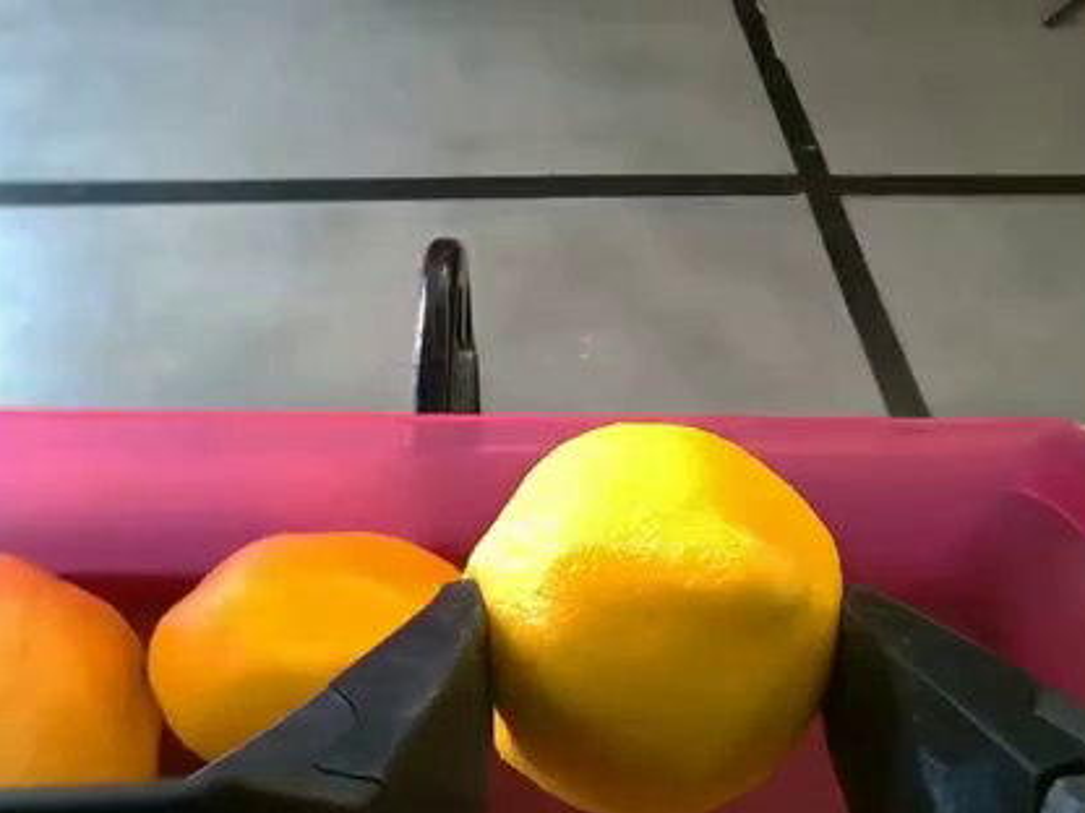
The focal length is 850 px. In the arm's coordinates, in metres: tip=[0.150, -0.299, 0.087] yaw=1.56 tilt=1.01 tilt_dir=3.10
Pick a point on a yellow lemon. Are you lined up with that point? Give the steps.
Yellow lemon: at (653, 621)
Going straight down, the gripper lands at: (674, 616)
Error right in the picture ≈ -0.005 m
Error up in the picture ≈ -0.010 m
Picture right, in the arm's axes = (cos(yaw), sin(yaw)) = (cos(1.56), sin(1.56)) = (0.011, 1.000)
Picture up, in the arm's axes = (-sin(yaw), cos(yaw)) = (-1.000, 0.011)
Move = error right × picture right + error up × picture up = -0.005 × (0.011, 1.000) + (-0.010) × (-1.000, 0.011) = (0.010, -0.005) m
New position = tip + move = (0.150, -0.299) + (0.010, -0.005) = (0.160, -0.304) m
Distance to move = √(0.010² + (-0.005)²) = 0.011 m
Lined up (within 0.02 m)? 0.011 < 0.02, so yes
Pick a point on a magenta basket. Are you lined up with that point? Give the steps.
Magenta basket: at (971, 532)
Going straight down, the gripper lands at: (674, 616)
Error right in the picture ≈ 0.078 m
Error up in the picture ≈ 0.055 m
Picture right, in the arm's axes = (cos(yaw), sin(yaw)) = (cos(1.56), sin(1.56)) = (0.011, 1.000)
Picture up, in the arm's axes = (-sin(yaw), cos(yaw)) = (-1.000, 0.011)
Move = error right × picture right + error up × picture up = 0.078 × (0.011, 1.000) + 0.055 × (-1.000, 0.011) = (-0.054, 0.079) m
New position = tip + move = (0.150, -0.299) + (-0.054, 0.079) = (0.096, -0.220) m
Distance to move = √((-0.054)² + 0.079²) = 0.096 m
Lined up (within 0.02 m)? 0.096 ≥ 0.02, so no
